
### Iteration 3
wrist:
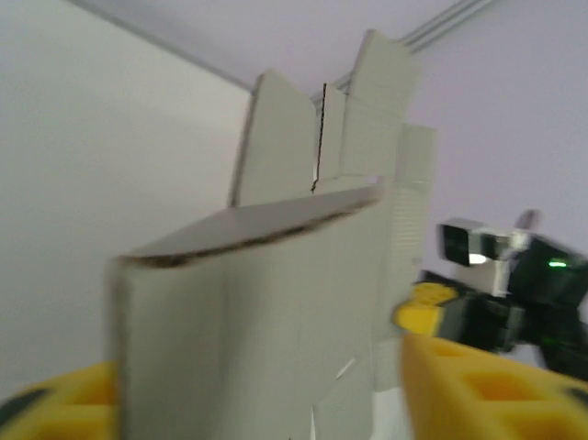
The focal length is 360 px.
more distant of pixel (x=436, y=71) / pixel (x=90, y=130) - Pixel (x=436, y=71).

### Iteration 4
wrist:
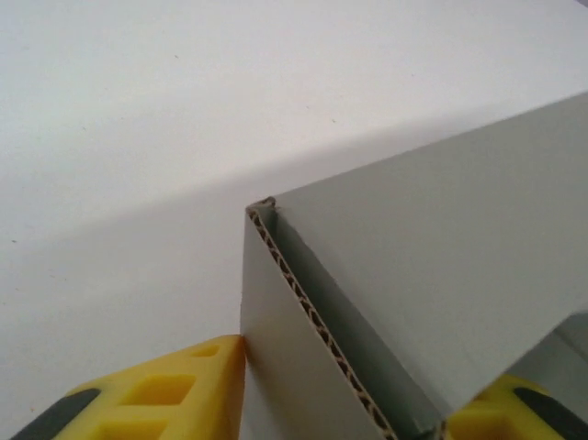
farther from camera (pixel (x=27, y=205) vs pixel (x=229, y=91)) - Pixel (x=229, y=91).

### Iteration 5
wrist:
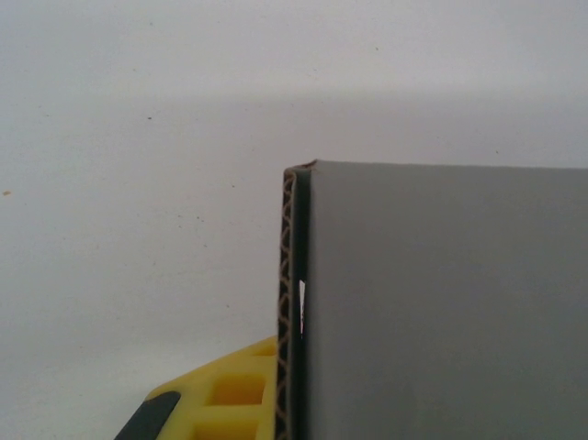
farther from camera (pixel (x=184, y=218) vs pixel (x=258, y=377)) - Pixel (x=184, y=218).
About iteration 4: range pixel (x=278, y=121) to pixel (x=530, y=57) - 32 centimeters.
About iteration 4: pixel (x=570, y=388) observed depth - 15 centimeters.

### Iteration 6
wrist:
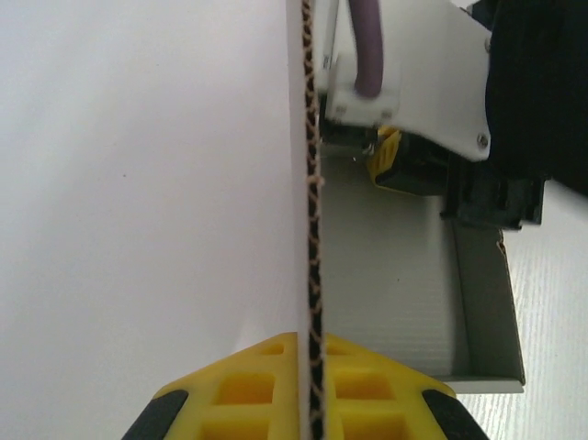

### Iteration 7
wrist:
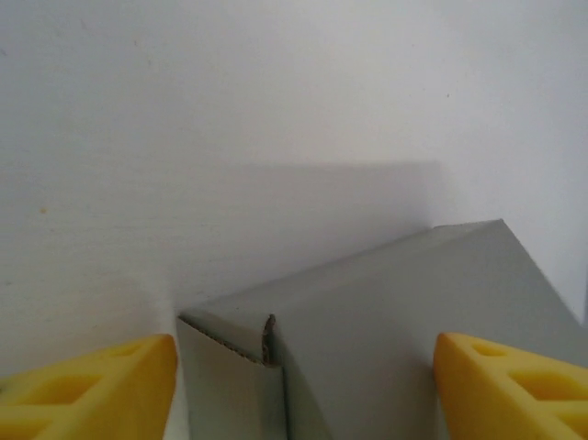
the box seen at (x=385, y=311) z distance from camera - 10 centimeters.

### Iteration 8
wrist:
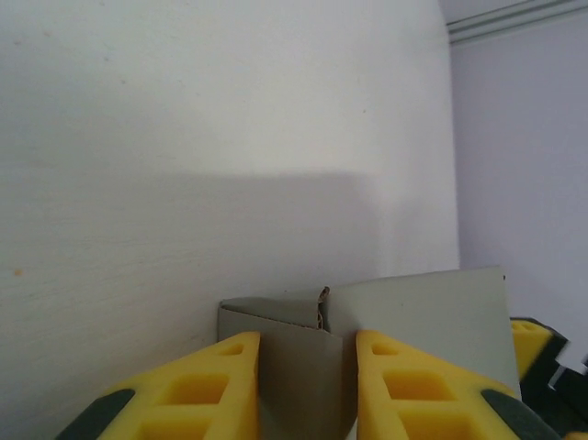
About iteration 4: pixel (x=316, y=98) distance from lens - 25 centimeters.
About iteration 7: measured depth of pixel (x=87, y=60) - 9 centimeters.
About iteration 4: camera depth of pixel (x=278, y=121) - 23 centimeters.
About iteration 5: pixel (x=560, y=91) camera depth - 28 centimeters.
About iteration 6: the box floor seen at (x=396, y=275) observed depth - 23 centimeters.
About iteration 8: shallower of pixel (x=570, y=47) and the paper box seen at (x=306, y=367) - The paper box seen at (x=306, y=367).
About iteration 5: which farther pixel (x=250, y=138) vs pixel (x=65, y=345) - Pixel (x=250, y=138).
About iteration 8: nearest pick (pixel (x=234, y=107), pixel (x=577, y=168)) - Pixel (x=234, y=107).
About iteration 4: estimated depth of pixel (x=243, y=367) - 10 centimeters.
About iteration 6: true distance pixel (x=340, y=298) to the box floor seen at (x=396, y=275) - 4 centimeters.
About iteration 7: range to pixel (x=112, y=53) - 9 centimeters.
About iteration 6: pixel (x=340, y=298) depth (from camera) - 22 centimeters.
